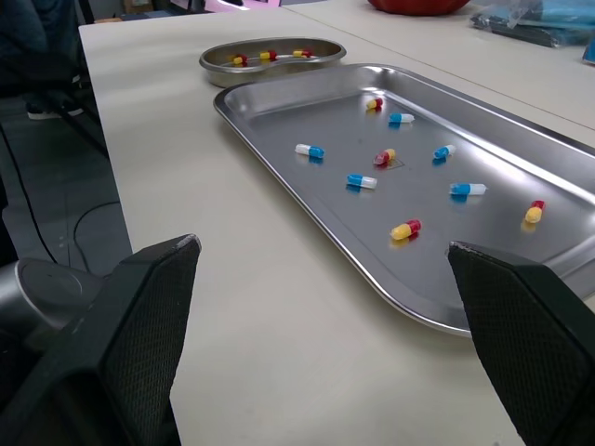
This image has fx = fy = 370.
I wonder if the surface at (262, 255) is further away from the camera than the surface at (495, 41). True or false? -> False
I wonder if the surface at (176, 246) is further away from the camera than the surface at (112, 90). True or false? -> False
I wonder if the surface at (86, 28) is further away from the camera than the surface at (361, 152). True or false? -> True
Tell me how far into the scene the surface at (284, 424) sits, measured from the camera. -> Close to 14.3 cm.
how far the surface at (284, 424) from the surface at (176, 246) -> Somewhere around 9.5 cm.
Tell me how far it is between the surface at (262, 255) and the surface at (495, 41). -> My estimate is 57.5 cm.
